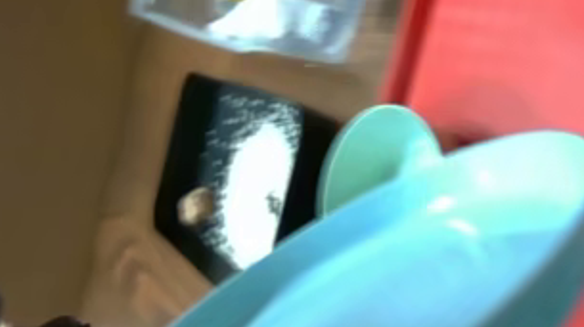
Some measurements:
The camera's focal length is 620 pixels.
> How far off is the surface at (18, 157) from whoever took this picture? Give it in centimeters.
92.5 cm
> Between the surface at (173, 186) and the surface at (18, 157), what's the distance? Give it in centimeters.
32.3 cm
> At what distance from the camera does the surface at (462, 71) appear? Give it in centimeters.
40.5 cm
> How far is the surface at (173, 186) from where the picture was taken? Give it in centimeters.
72.6 cm
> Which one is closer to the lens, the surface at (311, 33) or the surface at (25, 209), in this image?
the surface at (311, 33)
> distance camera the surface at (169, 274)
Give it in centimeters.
76.4 cm
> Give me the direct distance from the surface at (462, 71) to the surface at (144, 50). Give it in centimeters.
65.5 cm
